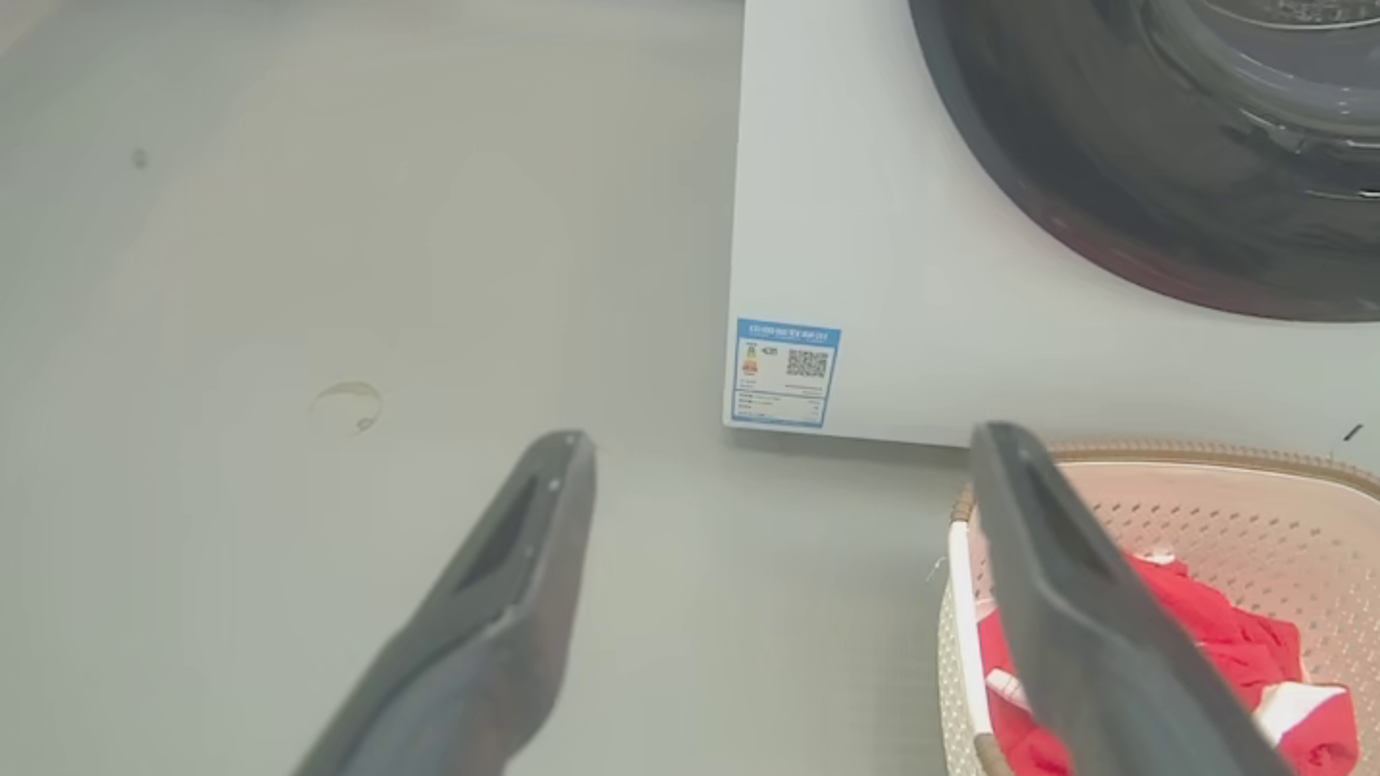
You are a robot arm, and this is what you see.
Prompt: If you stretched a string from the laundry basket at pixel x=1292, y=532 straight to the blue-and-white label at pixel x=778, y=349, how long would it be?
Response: 0.344 m

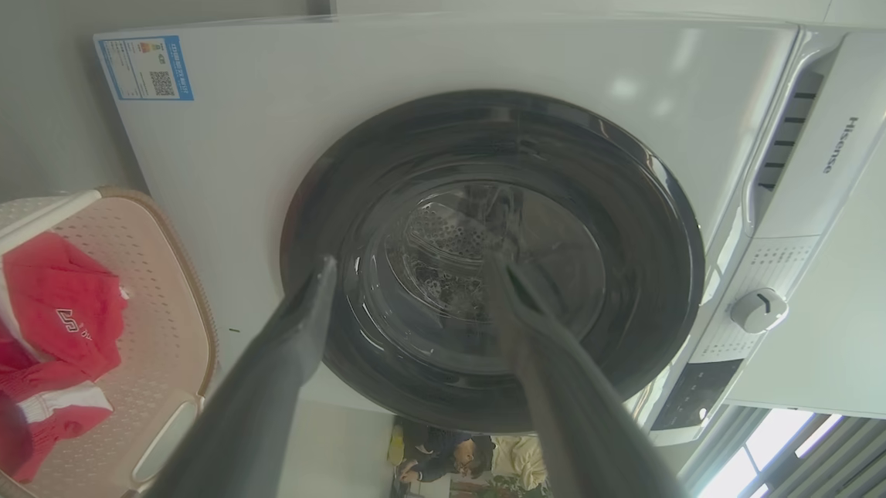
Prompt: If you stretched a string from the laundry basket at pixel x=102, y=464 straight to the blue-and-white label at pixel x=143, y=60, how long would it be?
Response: 0.445 m

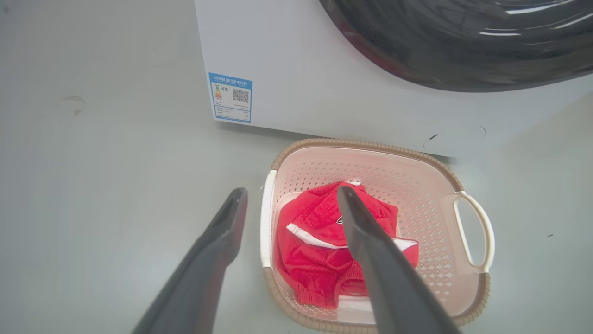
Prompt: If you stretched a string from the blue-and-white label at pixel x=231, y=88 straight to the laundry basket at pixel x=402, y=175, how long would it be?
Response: 0.327 m

